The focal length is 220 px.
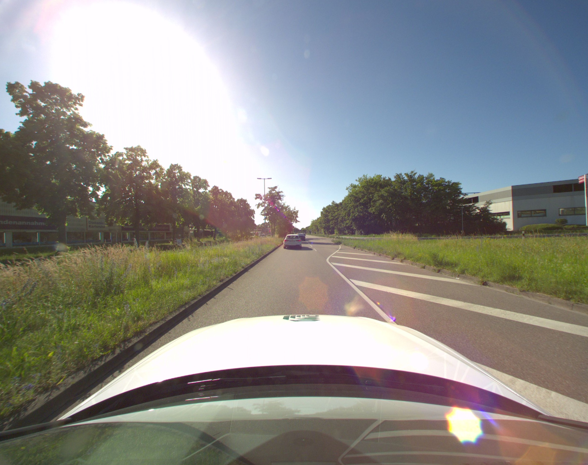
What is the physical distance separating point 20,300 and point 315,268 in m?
7.79

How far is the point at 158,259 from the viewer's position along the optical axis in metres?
6.73

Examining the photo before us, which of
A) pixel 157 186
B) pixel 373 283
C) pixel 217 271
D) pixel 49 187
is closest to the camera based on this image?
pixel 373 283

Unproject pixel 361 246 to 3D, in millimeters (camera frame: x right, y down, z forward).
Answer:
(5583, 1348, 19242)

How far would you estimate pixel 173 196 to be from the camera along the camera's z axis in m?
40.3

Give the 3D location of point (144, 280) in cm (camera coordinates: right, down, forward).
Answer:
(-374, 118, 537)

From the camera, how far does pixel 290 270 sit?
904 centimetres

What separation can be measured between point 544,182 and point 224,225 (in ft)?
237

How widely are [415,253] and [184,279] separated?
10.6m

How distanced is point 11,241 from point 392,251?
39.5m

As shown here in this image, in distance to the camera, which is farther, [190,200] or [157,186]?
[190,200]

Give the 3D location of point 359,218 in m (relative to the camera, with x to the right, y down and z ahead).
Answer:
(13.83, -2.92, 49.29)

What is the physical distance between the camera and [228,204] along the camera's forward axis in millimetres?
63378

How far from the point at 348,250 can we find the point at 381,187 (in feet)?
117

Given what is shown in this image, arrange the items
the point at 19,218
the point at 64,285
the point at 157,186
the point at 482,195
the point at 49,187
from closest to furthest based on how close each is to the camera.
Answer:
the point at 64,285 → the point at 49,187 → the point at 19,218 → the point at 157,186 → the point at 482,195

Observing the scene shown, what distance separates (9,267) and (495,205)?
61953mm

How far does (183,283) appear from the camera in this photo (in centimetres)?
557

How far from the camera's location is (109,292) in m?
4.30

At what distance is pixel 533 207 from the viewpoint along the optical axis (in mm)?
36417

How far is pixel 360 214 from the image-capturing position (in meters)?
50.0

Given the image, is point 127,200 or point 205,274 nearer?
point 205,274

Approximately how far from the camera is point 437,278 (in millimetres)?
7041

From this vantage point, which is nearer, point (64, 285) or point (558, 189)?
point (64, 285)
